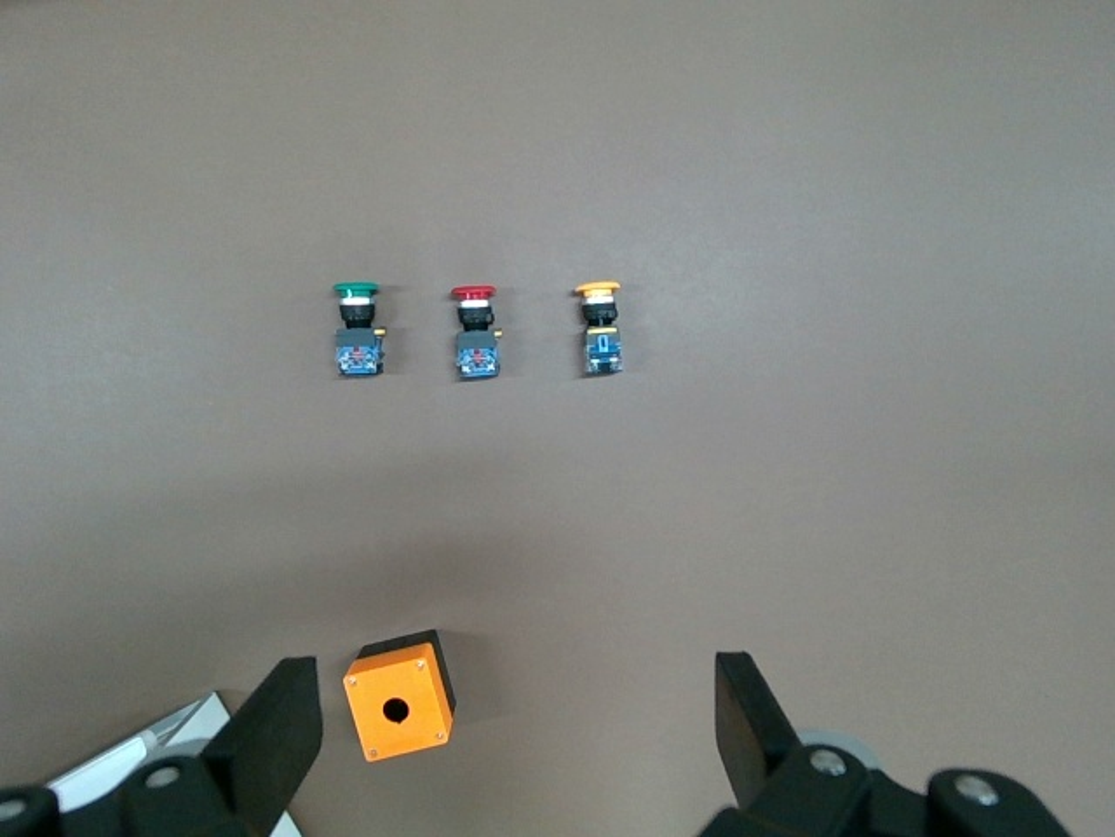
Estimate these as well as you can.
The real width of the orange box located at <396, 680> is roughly 9 centimeters.
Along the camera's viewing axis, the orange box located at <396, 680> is 57 centimeters out.
